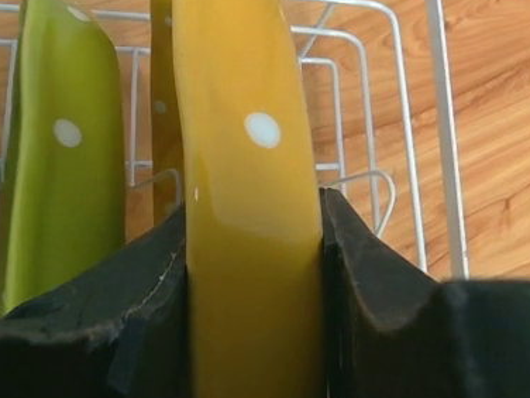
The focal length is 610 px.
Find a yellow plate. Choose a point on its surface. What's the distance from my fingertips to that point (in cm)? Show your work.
Where the fingertips would meet: at (269, 195), depth: about 14.9 cm
Yellow plate: at (240, 140), depth: about 10.1 cm
Forward = object depth - fingertip depth = 10.1 - 14.9 = -4.8 cm
Right of the fingertips: about -0.3 cm
Down from the fingertips: about -1.5 cm
Total distance = sqrt(forward^2 + right^2 + down^2) = sqrt((-4.8)^2 + (-0.3)^2 + (-1.5)^2) = 5.0 cm
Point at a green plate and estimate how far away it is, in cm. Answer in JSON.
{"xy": [74, 65], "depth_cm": 17.1}
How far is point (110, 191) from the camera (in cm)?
16.9
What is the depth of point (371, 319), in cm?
6.5
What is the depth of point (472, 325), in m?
0.034
